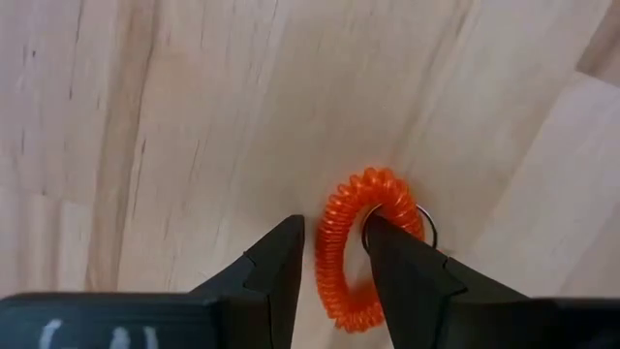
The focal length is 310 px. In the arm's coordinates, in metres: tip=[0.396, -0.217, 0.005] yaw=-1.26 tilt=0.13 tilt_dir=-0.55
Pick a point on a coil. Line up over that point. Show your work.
Coil: at (329, 241)
Going straight down, the gripper lands at: (341, 232)
Gap right in the picture ≈ -0.006 m
Gap up in the picture ≈ 0.001 m
Picture right, in the arm's axes = (cos(yaw), sin(yaw)) = (cos(-1.26), sin(-1.26)) = (0.306, -0.952)
Picture up, in the arm's axes = (-sin(yaw), cos(yaw)) = (0.952, 0.306)
Move = gap right × picture right + gap up × picture up = -0.006 × (0.306, -0.952) + 0.001 × (0.952, 0.306) = (-0.001, 0.006) m
Target = tip + move = (0.396, -0.217) + (-0.001, 0.006) = (0.395, -0.211) m
Distance to move = √((-0.001)² + 0.006²) = 0.006 m
Already lined up (within 0.02 m)? 0.006 < 0.02, so yes
